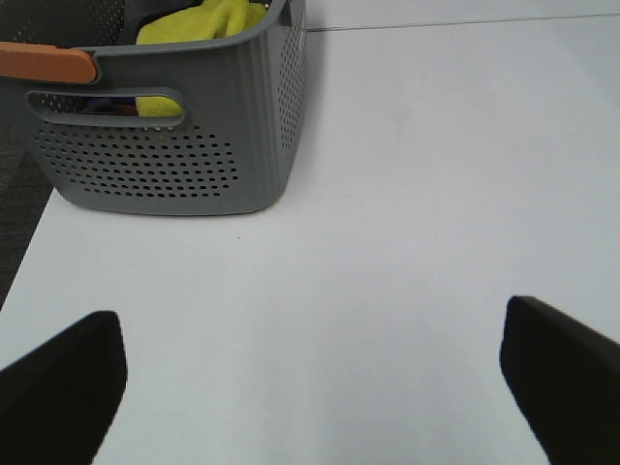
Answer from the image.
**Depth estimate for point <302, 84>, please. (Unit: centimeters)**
48.5

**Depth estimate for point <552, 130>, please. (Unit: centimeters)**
48.3

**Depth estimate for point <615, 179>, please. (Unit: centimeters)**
44.0

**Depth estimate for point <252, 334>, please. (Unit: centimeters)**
35.4

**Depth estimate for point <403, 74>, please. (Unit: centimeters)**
55.3

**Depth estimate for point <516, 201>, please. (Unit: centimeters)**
42.7

